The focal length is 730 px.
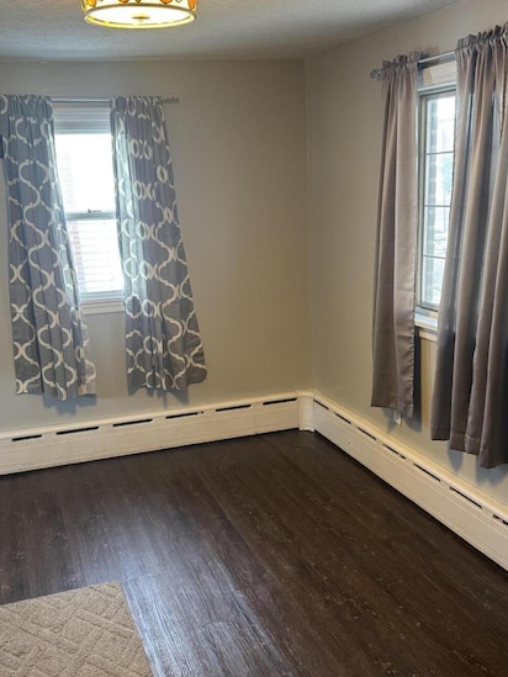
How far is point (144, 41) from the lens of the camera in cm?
376

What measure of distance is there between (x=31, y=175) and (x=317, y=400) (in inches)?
87.9

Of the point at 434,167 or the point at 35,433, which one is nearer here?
the point at 434,167

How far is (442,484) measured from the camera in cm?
353

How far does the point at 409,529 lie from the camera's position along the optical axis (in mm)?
3506

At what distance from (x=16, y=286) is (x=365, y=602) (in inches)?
105

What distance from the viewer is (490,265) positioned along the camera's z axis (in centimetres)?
292

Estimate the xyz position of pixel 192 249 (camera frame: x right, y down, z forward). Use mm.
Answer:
(-379, -553, 4693)

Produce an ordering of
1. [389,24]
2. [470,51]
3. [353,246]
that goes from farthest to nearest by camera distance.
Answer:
[353,246], [389,24], [470,51]

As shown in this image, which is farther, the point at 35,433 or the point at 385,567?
the point at 35,433

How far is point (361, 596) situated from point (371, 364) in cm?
161

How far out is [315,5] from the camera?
313cm

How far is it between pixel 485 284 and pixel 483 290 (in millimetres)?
26

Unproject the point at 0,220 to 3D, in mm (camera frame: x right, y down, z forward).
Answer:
(-1446, -671, 4346)

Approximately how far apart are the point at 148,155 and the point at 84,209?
1.64 ft

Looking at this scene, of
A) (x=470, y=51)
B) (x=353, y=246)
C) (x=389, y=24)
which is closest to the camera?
(x=470, y=51)

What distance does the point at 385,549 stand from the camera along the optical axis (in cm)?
333

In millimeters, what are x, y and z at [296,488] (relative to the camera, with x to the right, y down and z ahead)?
(239, 843, 4058)

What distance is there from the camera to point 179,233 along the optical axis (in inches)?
180

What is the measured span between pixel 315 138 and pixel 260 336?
1.31 m

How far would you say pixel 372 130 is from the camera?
399 centimetres

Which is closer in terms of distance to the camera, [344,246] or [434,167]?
[434,167]

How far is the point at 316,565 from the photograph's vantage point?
10.6ft
